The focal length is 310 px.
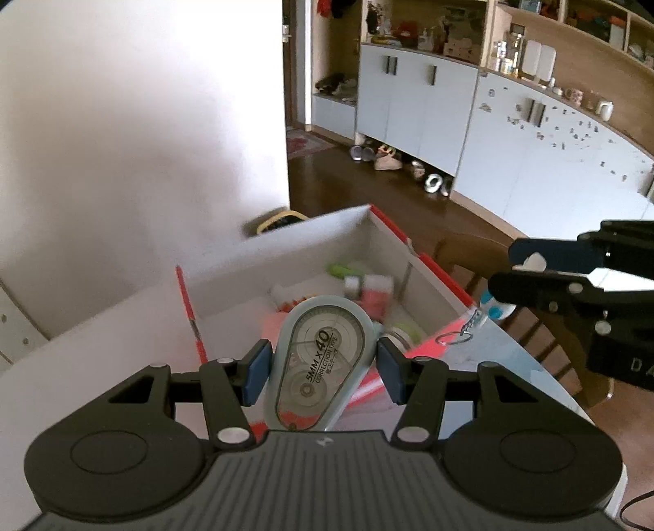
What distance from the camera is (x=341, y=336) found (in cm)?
15.1

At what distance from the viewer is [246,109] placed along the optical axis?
3.254 feet

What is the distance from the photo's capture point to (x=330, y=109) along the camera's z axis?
250.6cm

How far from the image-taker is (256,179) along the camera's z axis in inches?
48.20

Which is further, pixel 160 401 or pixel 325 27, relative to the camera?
pixel 325 27

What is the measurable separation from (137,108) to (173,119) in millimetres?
136

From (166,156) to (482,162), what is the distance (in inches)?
69.39

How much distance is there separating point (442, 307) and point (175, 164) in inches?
38.96

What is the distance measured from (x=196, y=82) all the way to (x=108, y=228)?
1.951 feet

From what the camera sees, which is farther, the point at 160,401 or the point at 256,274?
the point at 256,274

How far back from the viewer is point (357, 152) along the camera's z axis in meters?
2.408

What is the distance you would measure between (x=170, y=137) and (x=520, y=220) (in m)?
1.940

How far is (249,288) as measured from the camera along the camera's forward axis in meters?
0.418

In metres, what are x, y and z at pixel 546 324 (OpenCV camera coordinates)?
(0.413, 0.098, 0.452)

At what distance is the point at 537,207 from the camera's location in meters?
1.499

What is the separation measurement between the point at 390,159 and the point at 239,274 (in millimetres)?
2142

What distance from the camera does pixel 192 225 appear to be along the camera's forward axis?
3.761 ft

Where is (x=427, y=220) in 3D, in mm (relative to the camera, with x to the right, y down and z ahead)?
(668, -335, 1876)

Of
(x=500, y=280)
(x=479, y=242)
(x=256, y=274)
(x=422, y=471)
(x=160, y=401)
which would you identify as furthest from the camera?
(x=479, y=242)

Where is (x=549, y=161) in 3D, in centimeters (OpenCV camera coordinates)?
(128.1, -62.7, 130.1)

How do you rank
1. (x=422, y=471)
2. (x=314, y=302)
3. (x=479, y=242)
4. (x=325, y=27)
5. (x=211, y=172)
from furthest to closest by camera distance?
(x=325, y=27) → (x=211, y=172) → (x=479, y=242) → (x=314, y=302) → (x=422, y=471)

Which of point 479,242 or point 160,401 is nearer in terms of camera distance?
point 160,401

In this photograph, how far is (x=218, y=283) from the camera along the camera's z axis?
0.385m
